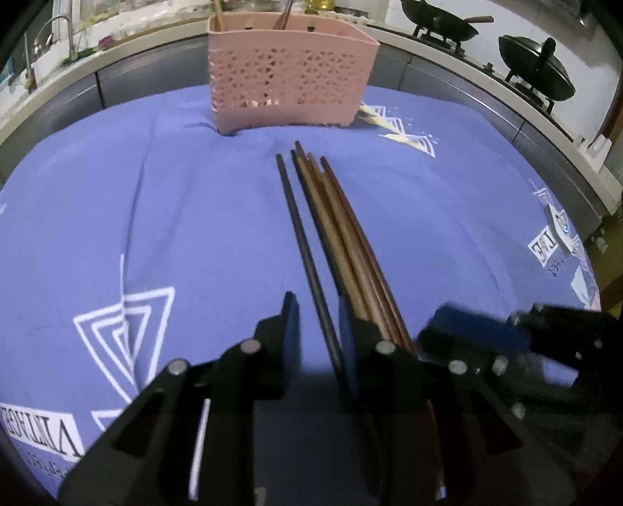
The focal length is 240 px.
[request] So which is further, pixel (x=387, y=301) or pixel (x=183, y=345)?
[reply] Pixel (x=387, y=301).
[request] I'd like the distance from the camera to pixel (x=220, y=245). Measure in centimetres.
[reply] Approx. 13.8 cm.
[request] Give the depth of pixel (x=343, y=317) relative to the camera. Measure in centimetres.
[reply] Approx. 11.2 cm.
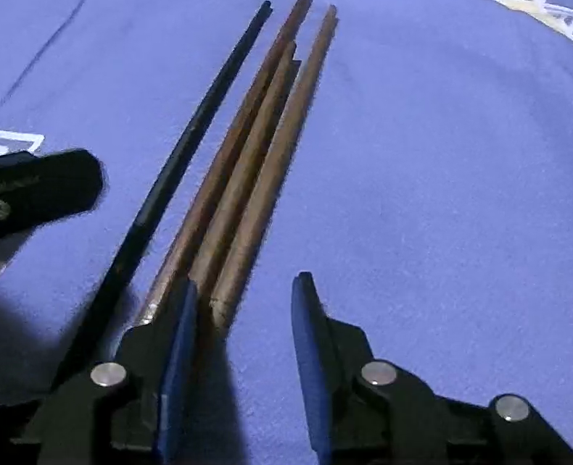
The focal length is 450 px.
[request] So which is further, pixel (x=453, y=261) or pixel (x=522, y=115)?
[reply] Pixel (x=522, y=115).
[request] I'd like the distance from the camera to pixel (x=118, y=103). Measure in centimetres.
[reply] Approx. 18.2 cm.
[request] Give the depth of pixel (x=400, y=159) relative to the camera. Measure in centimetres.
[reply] Approx. 16.1 cm.
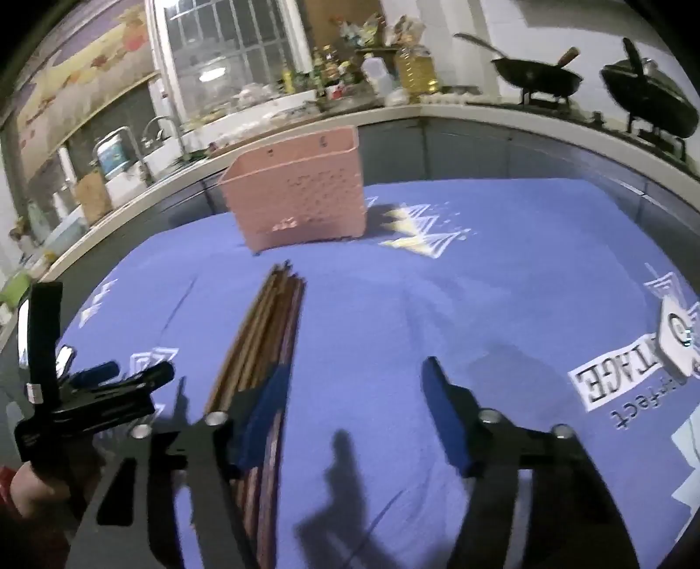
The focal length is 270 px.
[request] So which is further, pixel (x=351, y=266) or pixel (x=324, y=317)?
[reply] Pixel (x=351, y=266).
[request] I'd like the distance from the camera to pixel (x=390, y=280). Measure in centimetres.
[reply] Approx. 23.1 cm.
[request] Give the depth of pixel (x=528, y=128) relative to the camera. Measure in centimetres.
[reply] Approx. 43.5 cm.
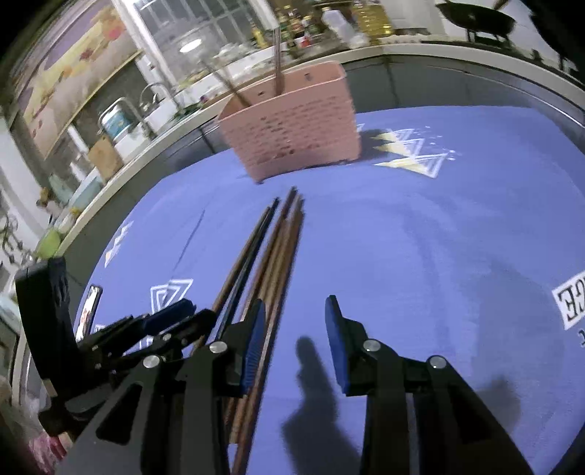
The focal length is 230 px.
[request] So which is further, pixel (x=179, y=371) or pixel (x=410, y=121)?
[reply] Pixel (x=410, y=121).
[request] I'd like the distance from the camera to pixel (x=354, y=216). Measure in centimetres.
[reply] Approx. 19.8 cm.
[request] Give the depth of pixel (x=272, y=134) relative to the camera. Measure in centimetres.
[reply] Approx. 24.1 cm.
